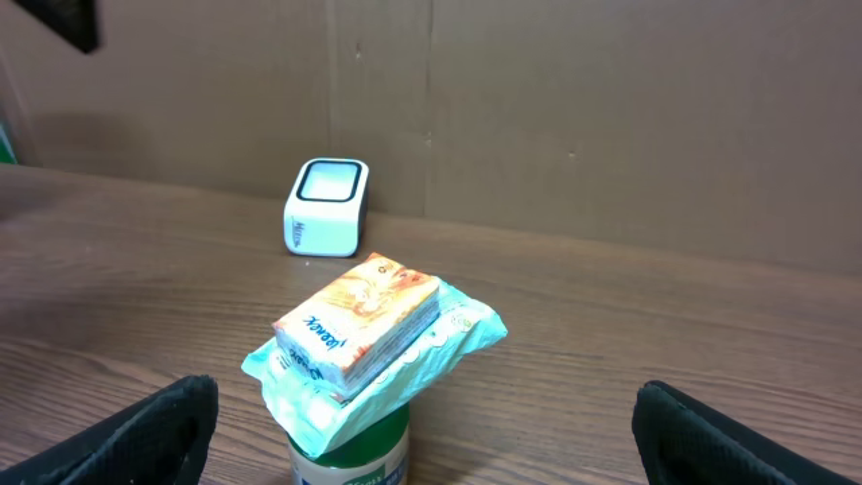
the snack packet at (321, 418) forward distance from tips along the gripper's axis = 0.072 m
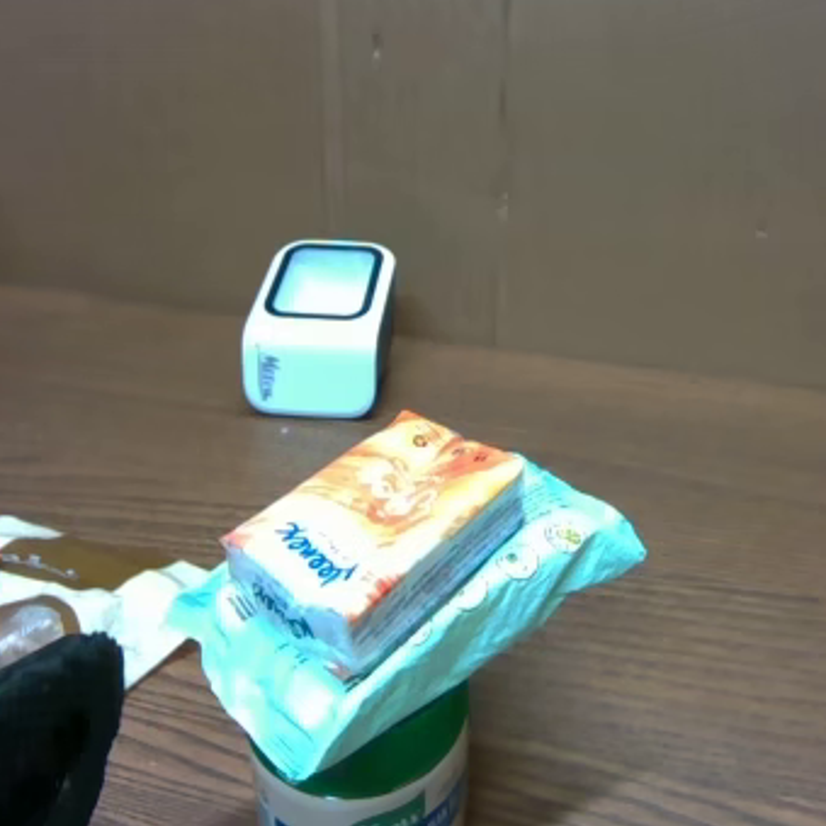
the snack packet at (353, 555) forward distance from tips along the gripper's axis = 0.096 m
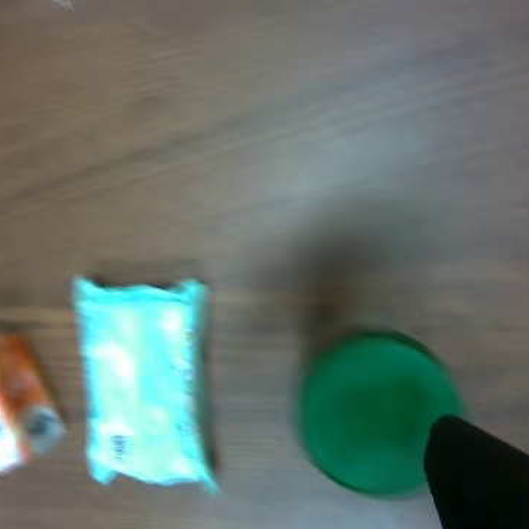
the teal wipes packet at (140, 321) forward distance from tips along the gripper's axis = 0.163 m
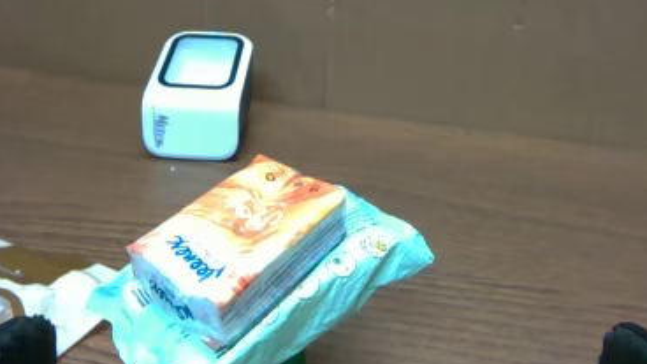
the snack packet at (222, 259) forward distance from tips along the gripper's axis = 0.096 m
